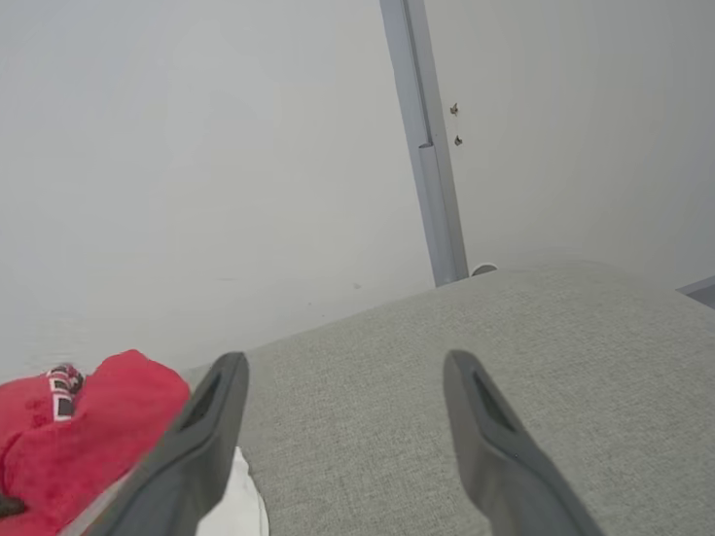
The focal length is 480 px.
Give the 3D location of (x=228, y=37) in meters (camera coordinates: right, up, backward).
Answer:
(-0.128, 0.227, -0.468)

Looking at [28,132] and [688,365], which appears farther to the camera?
[28,132]

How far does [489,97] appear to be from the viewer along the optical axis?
0.597 meters

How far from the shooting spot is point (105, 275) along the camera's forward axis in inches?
19.98

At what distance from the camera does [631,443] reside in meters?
0.236

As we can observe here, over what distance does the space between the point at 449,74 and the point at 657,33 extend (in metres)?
0.290

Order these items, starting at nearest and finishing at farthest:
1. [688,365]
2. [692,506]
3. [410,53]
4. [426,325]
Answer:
1. [692,506]
2. [688,365]
3. [426,325]
4. [410,53]

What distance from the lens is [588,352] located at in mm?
299

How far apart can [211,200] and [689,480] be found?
0.459 metres

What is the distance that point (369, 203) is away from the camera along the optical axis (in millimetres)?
561

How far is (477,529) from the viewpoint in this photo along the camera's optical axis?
21.2 cm

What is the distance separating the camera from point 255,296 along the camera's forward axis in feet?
1.833

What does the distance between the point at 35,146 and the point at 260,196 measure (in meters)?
0.225

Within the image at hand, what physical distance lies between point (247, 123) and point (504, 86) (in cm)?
31.8

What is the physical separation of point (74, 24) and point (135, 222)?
19.2 centimetres

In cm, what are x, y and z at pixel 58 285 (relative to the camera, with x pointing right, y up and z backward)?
(-32.4, -1.9, -49.9)

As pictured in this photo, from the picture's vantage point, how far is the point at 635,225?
721mm

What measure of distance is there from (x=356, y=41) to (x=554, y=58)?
0.863 ft

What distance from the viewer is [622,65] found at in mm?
630

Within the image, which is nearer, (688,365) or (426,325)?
(688,365)

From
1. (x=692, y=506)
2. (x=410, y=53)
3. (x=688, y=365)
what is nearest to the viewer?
(x=692, y=506)

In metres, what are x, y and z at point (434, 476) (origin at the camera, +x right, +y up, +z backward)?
(0.039, -0.106, -0.242)

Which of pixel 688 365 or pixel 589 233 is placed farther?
pixel 589 233
